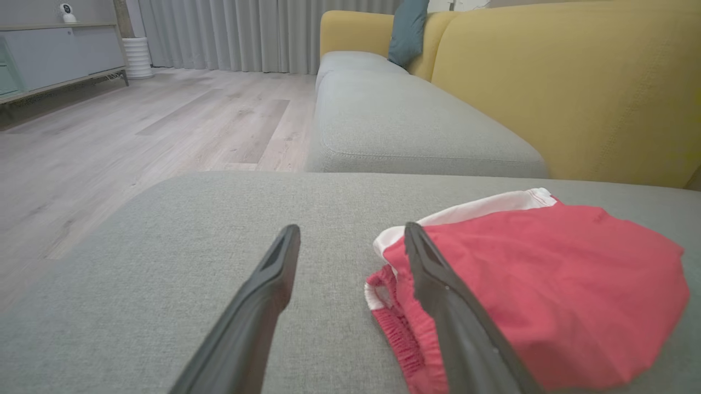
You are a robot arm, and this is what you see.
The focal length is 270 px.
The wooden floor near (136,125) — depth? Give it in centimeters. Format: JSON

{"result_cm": 153.3}

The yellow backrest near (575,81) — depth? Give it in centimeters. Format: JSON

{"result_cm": 59.2}

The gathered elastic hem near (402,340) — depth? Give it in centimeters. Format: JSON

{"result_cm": 17.0}

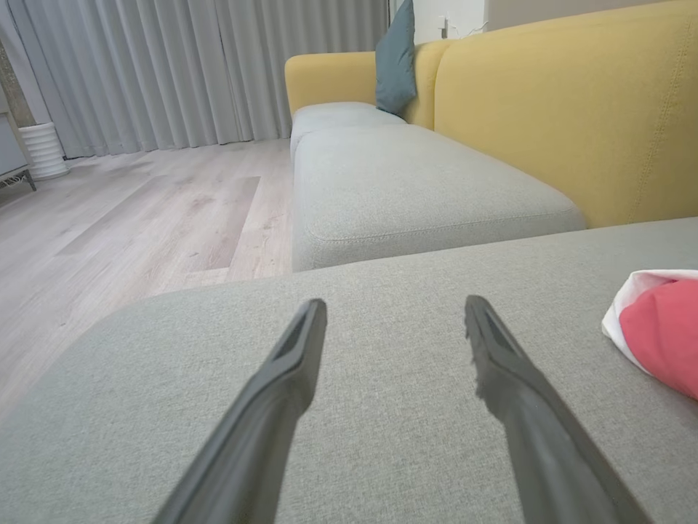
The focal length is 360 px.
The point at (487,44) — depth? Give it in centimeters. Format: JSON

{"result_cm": 106.3}

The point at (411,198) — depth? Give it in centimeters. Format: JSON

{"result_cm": 66.7}

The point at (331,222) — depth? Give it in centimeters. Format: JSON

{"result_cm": 64.1}

